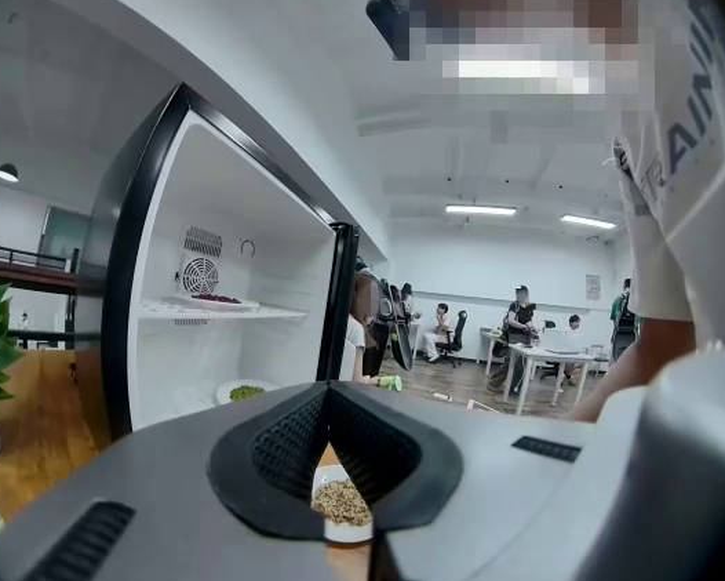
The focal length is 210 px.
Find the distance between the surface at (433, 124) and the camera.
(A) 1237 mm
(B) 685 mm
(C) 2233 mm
C
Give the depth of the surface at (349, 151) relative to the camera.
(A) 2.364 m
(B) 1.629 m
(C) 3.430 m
A
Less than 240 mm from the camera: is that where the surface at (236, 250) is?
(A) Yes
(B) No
B
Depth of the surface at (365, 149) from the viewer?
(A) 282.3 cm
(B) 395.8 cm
A
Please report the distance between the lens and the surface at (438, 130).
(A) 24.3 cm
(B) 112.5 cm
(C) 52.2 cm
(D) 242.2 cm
D
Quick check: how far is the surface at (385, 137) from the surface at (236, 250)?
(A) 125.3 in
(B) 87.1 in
A
